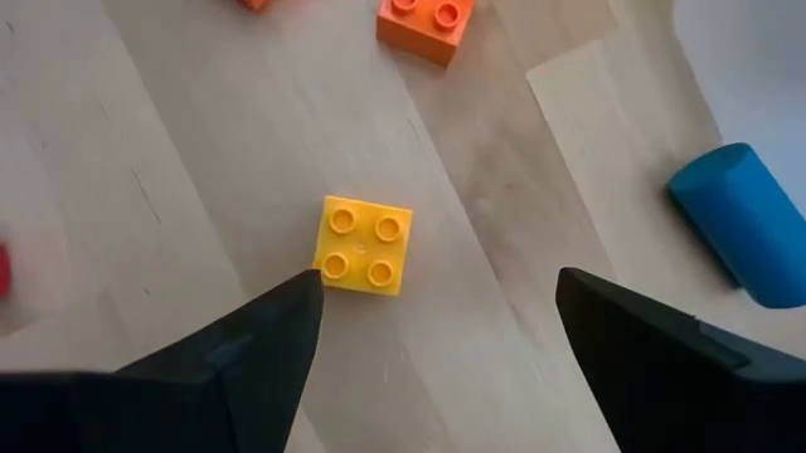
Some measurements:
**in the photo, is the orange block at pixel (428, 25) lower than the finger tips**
No.

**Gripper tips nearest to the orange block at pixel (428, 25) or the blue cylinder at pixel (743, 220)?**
The orange block.

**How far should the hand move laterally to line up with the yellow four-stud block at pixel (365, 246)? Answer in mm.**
Left 24mm.

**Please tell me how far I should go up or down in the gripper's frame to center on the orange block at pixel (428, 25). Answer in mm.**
Up 72mm.

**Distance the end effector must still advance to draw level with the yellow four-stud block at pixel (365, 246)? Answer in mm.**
38mm.

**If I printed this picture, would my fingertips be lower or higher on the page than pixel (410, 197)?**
Lower.

